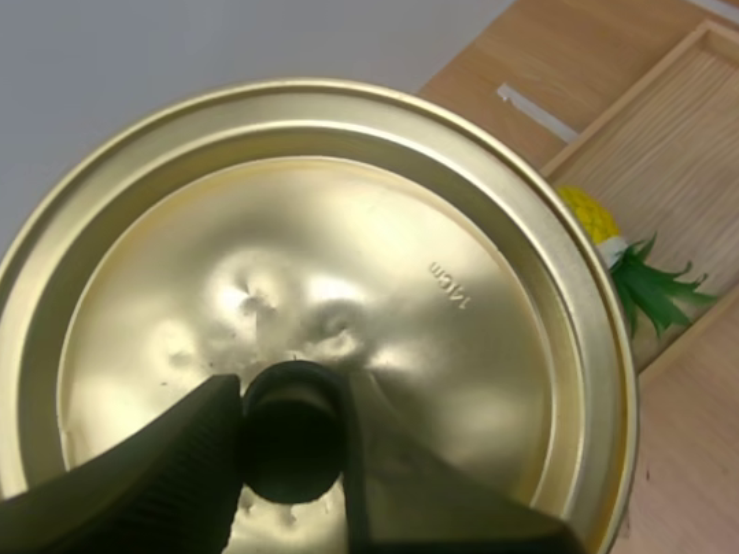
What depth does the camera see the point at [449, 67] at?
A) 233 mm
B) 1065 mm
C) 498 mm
C) 498 mm
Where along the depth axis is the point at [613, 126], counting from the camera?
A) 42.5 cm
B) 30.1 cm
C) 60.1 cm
A) 42.5 cm
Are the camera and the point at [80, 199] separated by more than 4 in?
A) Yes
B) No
A) Yes
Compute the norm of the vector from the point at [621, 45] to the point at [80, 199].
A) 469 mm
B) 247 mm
A) 469 mm
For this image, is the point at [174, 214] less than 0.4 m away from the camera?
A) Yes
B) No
A) Yes
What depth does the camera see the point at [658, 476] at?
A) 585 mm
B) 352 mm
B) 352 mm
